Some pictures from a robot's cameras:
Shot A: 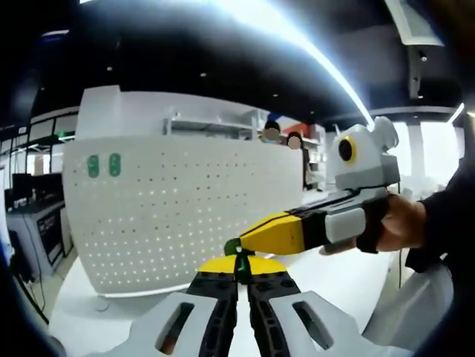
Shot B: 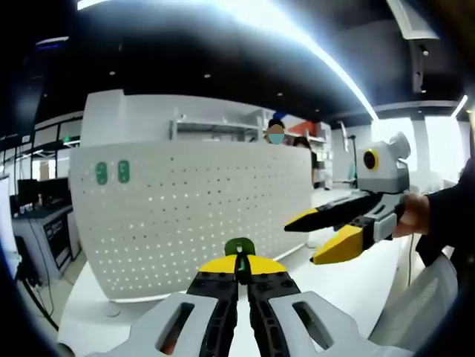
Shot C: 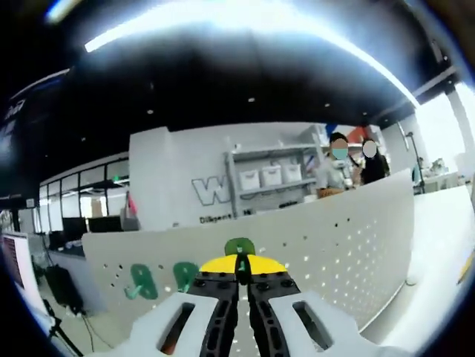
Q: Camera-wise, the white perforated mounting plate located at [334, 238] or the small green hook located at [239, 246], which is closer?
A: small green hook
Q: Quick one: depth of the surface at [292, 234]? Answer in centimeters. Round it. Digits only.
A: 15
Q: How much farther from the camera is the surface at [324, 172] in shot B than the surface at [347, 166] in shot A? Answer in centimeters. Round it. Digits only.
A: 402
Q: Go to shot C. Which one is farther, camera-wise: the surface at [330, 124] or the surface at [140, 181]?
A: surface at [330, 124]
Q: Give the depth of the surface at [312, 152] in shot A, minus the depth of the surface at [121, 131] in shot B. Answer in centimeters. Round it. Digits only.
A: 212
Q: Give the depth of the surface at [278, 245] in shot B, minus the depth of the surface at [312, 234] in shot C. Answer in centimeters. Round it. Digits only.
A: 31
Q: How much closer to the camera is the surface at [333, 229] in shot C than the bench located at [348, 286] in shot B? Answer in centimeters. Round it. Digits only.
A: 10
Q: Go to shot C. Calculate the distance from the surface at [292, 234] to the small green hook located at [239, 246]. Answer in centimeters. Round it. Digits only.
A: 7
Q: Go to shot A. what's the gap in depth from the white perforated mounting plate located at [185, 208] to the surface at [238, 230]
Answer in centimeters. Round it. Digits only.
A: 8
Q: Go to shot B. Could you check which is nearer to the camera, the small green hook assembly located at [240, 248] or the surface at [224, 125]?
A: small green hook assembly located at [240, 248]
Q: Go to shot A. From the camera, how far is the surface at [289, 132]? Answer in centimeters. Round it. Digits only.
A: 411
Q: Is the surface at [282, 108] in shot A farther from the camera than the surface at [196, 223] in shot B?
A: Yes.
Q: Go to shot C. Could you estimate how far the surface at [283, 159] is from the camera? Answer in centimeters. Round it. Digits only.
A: 287
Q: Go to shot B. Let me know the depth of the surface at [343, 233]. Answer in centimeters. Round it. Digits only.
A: 10
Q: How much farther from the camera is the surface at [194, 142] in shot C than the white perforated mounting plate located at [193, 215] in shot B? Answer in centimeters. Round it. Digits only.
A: 231
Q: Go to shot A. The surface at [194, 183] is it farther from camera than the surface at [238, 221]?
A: No.
